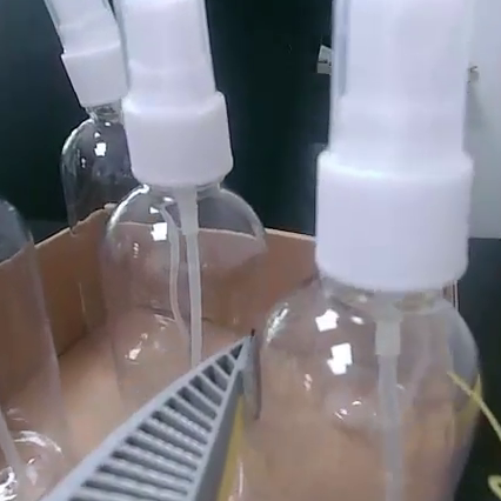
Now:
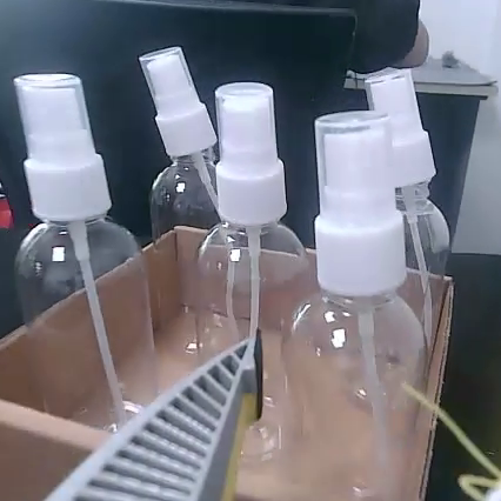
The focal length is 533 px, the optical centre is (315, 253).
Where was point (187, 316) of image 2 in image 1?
[133, 318]
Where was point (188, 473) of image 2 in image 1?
on the gripper
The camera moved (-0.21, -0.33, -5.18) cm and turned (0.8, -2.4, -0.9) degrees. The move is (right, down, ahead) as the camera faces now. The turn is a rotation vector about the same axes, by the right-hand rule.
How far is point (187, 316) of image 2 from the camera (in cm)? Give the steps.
Same point in image 1: (133, 318)
Lens distortion: small
Without the rotation = (133, 318) rotated by (-0.8, 2.4, 0.9) degrees = (156, 322)
Shift in x = 156 - 187 = -31 px
Pixels from centre = 156 - 315 = -159 px
Depth = (focal length * move right - pixels from centre * move ahead) / shift = (533 * (-0.21) - (-159) * (-5.18)) / (-31) = (-111.93 - 823.62) / (-31) = -935.55 / (-31) = 30.2 cm
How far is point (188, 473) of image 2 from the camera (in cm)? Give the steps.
Same point in image 1: it moves with the camera, so can't triangulate
Estimated depth ≈ 8.4 cm
